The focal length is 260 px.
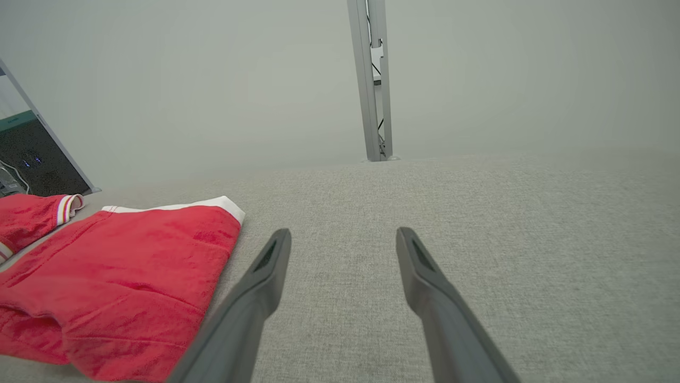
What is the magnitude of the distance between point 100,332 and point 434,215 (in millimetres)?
257

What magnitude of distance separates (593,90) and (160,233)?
2.564ft

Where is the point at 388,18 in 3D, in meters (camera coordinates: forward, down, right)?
(0.510, -0.382, 0.096)

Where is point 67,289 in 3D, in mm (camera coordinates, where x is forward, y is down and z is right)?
(156, 48, -170)

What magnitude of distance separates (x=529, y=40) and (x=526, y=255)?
0.518 metres

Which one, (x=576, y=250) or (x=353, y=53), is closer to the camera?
(x=576, y=250)

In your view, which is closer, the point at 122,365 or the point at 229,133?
the point at 122,365

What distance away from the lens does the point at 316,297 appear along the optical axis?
19.2 centimetres

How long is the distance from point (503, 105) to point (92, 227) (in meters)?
0.720

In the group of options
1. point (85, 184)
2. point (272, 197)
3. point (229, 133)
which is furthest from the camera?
point (85, 184)

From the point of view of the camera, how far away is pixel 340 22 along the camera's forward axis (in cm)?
52.1

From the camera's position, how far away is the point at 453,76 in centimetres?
54.8

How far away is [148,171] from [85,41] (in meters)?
0.359

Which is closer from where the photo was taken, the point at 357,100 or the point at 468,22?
the point at 468,22

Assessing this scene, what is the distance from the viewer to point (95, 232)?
23.4cm

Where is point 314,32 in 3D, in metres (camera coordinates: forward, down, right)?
(0.538, -0.373, -0.052)

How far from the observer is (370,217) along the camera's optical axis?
0.261 metres

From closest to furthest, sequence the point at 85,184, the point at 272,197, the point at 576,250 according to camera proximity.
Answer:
the point at 576,250
the point at 272,197
the point at 85,184

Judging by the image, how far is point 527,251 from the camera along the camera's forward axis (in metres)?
0.197

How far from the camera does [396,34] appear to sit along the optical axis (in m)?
0.523

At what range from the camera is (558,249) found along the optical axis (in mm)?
195

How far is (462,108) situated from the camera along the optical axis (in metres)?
0.582

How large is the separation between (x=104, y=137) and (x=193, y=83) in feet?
1.240
